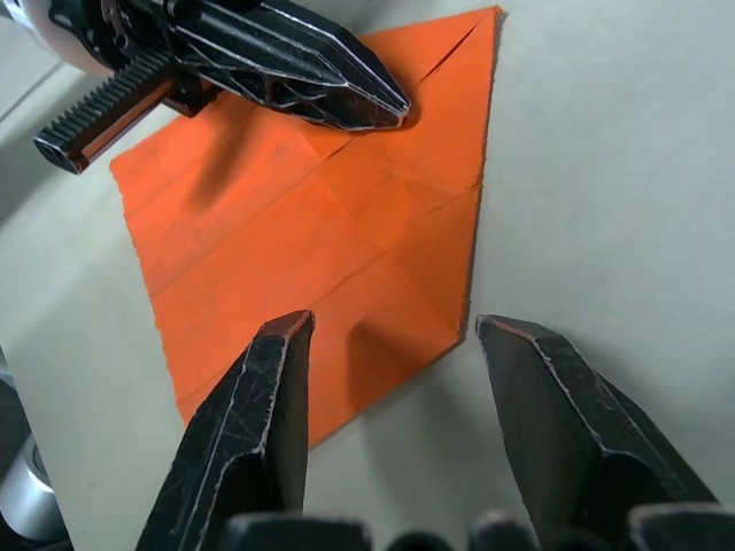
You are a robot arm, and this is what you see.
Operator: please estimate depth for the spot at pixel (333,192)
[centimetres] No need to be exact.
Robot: 14 cm.
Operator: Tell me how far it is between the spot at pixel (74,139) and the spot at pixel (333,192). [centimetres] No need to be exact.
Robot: 8 cm.
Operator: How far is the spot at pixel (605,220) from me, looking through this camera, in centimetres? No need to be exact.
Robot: 11 cm.
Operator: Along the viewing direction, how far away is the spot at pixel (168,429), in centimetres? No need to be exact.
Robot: 14 cm.
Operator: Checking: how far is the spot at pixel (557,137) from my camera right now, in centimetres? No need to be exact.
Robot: 12 cm.
